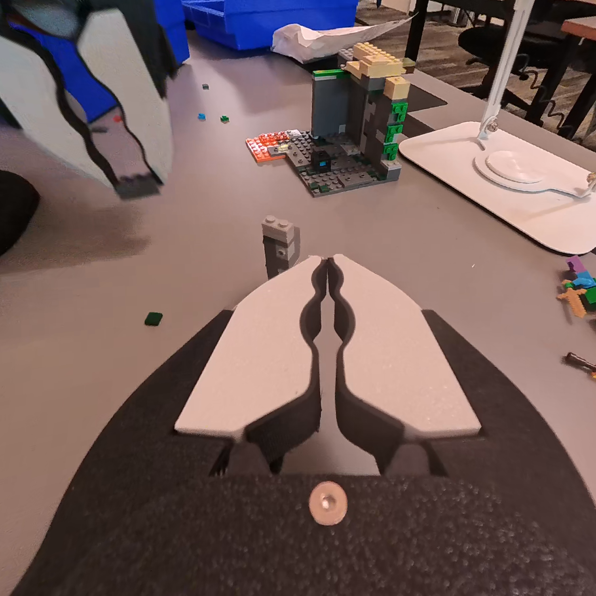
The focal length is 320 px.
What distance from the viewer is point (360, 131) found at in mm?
333

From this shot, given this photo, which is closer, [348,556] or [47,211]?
[348,556]

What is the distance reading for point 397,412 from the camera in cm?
6.7

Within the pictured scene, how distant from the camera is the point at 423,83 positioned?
50.2cm

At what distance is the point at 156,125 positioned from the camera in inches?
7.57

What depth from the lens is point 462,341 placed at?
0.08 meters

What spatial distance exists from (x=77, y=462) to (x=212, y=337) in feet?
0.43

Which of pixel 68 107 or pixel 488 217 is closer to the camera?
pixel 68 107

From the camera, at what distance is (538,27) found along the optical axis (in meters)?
1.35

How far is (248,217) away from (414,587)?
0.892 feet

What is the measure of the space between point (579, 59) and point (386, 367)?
6.248 ft

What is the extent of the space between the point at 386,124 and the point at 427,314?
0.866ft

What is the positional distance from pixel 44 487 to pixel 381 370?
0.572 ft

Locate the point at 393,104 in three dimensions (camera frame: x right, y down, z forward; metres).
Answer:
(0.088, -0.176, 0.271)

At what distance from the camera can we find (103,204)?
0.972ft

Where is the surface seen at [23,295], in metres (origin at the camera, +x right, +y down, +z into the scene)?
(-0.181, -0.003, 0.234)

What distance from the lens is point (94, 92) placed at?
0.38 m

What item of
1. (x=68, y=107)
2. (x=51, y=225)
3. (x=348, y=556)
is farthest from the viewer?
(x=51, y=225)

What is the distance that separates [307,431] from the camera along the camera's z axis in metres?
0.08

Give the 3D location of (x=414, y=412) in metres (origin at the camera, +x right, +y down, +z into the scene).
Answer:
(0.025, 0.024, 0.066)

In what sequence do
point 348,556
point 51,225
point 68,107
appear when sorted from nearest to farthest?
1. point 348,556
2. point 68,107
3. point 51,225

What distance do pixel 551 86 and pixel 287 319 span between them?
6.973 ft

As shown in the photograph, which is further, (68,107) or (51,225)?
(51,225)
